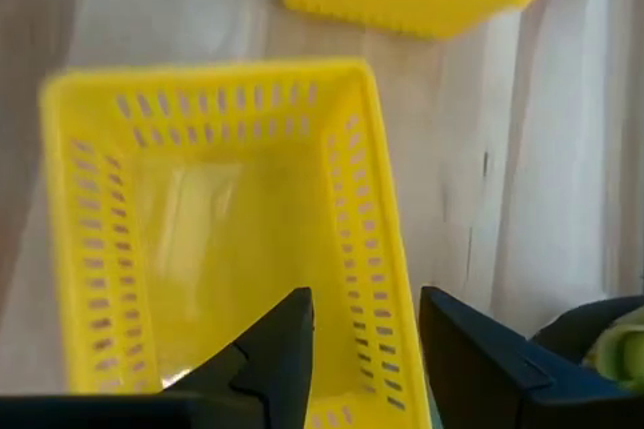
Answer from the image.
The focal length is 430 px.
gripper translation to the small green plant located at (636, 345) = right 10 centimeters, down 4 centimeters, forward 4 centimeters
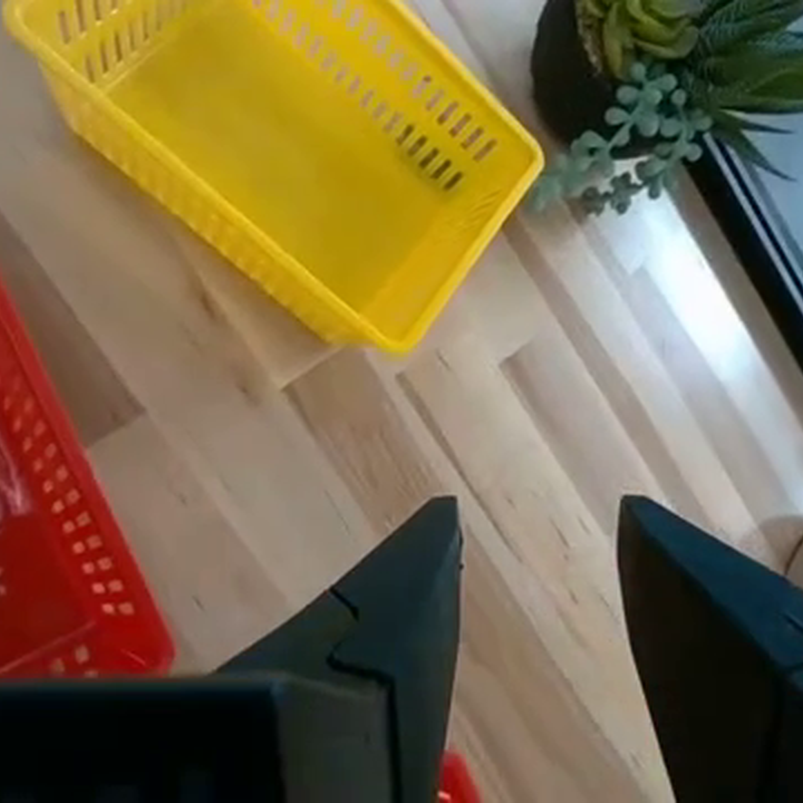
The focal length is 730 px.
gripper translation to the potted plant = right 8 centimeters, up 8 centimeters, forward 26 centimeters
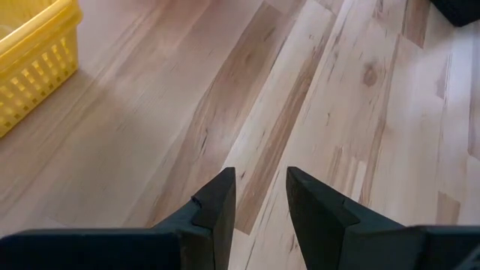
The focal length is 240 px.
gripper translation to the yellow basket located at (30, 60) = left 13 centimeters, up 5 centimeters, forward 4 centimeters
